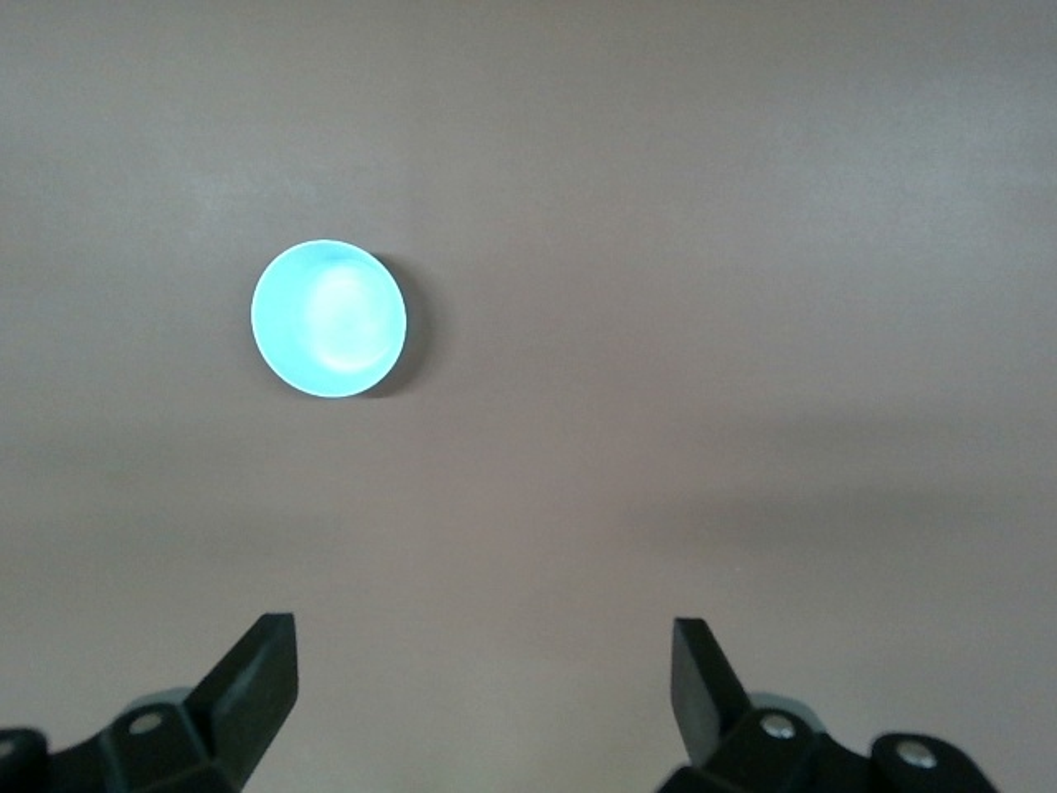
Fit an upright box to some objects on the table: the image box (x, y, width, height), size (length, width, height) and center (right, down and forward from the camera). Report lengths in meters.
1. light blue bowl: [251, 240, 155, 158]; [0.119, 0.108, 0.037]; [-0.156, -0.061, 0.510] m

